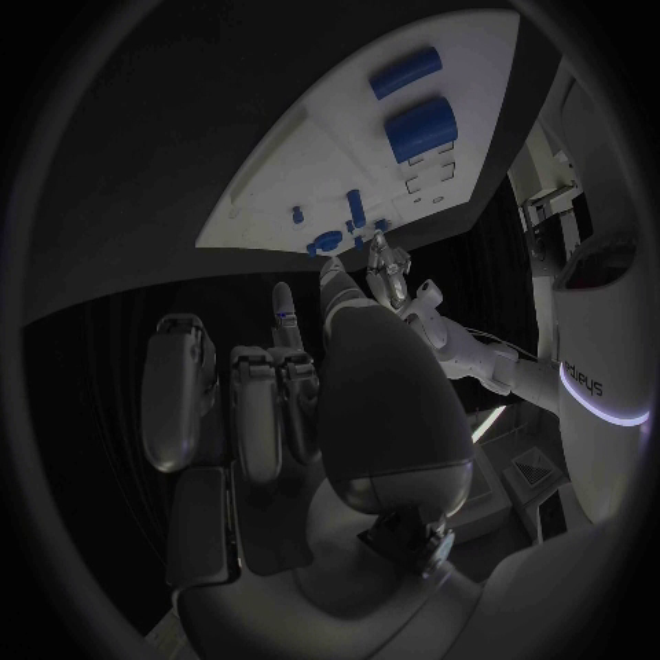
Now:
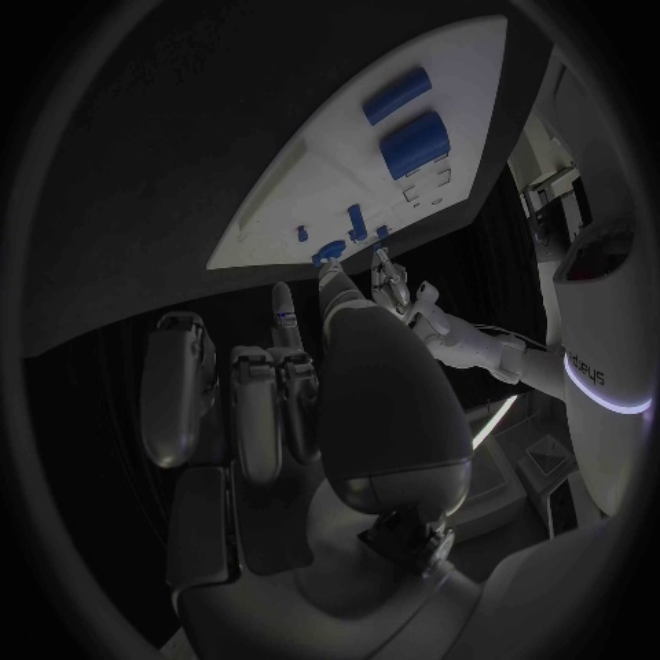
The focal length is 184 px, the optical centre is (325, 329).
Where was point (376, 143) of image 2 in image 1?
[380, 123]
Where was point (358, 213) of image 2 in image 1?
[357, 200]
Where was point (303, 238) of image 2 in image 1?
[298, 220]
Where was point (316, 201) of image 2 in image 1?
[314, 179]
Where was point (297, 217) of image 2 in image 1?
[293, 196]
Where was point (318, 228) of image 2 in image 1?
[314, 212]
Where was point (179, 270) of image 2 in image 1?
[167, 244]
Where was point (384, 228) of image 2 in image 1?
[383, 222]
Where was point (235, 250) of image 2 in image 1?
[226, 228]
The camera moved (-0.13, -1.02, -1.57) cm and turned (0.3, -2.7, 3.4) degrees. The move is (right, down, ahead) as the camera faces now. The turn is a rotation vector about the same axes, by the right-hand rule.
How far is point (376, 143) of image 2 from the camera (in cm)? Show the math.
In image 1: (380, 123)
Lens distortion: too large to triangulate
Depth ≈ 13.9 cm
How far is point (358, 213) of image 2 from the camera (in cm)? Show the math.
In image 1: (357, 200)
Lens distortion: too large to triangulate
Depth ≈ 22.0 cm
